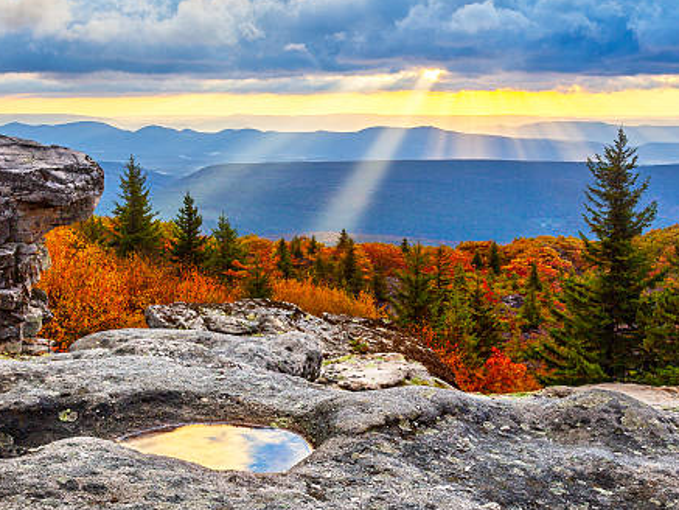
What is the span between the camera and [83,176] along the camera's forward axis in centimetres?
1677

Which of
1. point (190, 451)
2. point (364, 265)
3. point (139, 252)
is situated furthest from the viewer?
point (364, 265)

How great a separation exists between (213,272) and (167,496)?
37.6 metres

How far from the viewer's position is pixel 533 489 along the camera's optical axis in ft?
17.3

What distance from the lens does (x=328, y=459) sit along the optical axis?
533 cm

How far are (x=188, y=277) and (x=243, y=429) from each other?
30661mm

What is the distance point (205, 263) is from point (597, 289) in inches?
1029

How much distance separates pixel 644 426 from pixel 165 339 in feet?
22.9

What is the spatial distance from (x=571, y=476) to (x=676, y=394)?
18.5ft

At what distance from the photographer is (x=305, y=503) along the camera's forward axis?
4.25 metres

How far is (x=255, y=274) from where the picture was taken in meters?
32.8

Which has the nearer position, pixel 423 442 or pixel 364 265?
pixel 423 442

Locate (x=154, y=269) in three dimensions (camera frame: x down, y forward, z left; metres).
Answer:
(0.86, 34.34, 10.53)

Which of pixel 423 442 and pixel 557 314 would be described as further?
pixel 557 314

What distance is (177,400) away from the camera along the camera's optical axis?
684 cm

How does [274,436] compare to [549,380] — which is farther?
[549,380]

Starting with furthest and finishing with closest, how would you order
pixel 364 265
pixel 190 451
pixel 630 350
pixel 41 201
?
pixel 364 265
pixel 630 350
pixel 41 201
pixel 190 451

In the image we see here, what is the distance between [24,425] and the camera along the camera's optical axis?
5.97m

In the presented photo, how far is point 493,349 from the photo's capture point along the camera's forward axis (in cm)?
3285

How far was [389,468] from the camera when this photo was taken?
5212 millimetres

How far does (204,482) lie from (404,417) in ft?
7.64

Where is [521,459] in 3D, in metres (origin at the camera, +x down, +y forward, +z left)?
(1.97, 5.83, -1.75)

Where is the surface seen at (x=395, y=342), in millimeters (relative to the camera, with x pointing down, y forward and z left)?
(2307, 15853, -1461)
